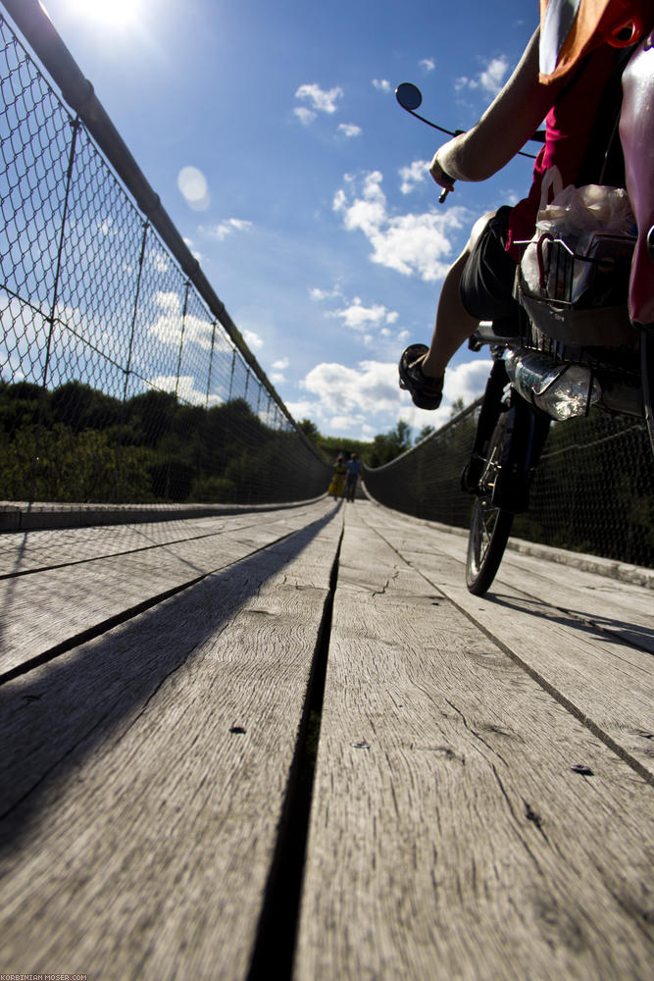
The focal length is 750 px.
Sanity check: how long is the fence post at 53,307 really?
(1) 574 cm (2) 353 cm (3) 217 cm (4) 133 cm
(4)
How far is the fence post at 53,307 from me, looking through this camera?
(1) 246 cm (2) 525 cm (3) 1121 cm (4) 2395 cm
(1)
